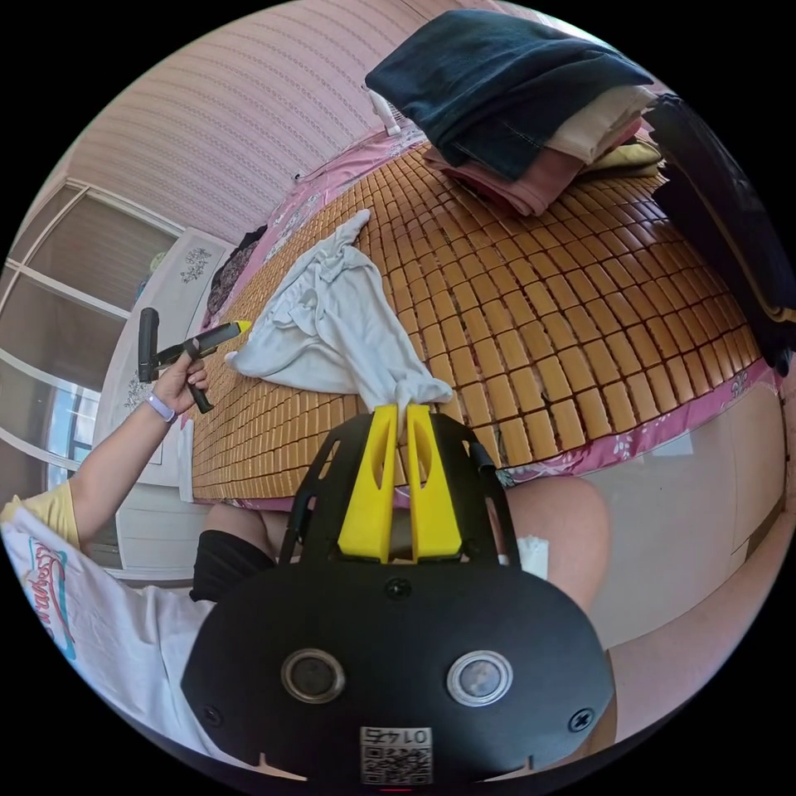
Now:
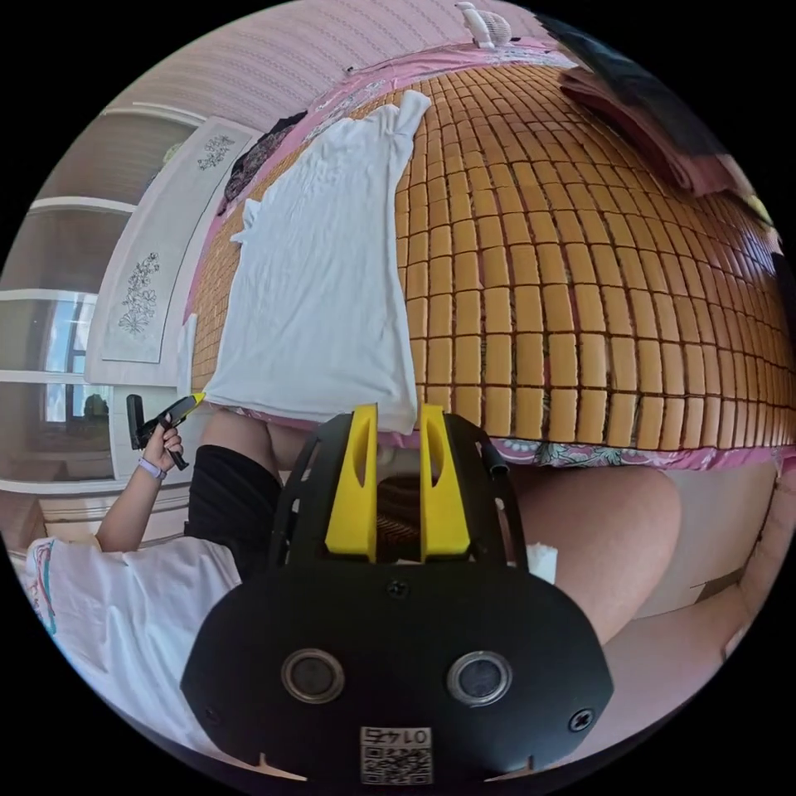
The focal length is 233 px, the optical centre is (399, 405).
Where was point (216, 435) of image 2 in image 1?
[217, 523]
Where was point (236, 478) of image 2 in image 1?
[235, 555]
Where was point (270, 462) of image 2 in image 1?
[266, 546]
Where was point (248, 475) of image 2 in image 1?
[245, 554]
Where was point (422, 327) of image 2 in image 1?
[341, 418]
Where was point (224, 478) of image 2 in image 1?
[225, 556]
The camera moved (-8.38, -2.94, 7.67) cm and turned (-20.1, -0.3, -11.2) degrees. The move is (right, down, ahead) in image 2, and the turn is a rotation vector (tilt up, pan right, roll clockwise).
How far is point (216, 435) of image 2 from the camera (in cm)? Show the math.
In image 1: (217, 523)
Lens distortion: too large to triangulate
Depth ≈ 40.0 cm
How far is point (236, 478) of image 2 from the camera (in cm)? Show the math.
In image 1: (235, 555)
Lens distortion: too large to triangulate
Depth ≈ 34.8 cm
